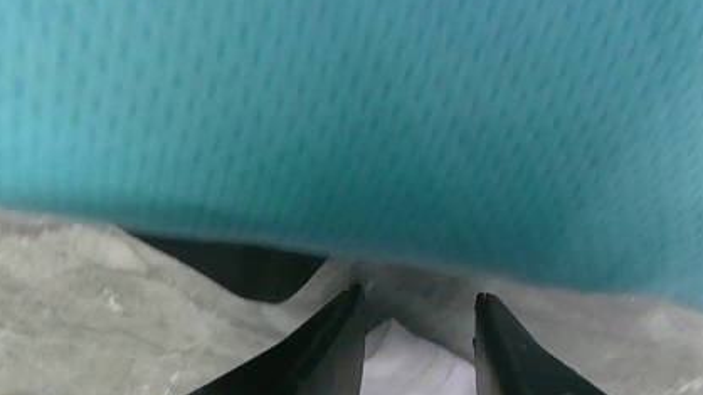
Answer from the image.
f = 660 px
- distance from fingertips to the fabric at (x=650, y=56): 4.1 inches
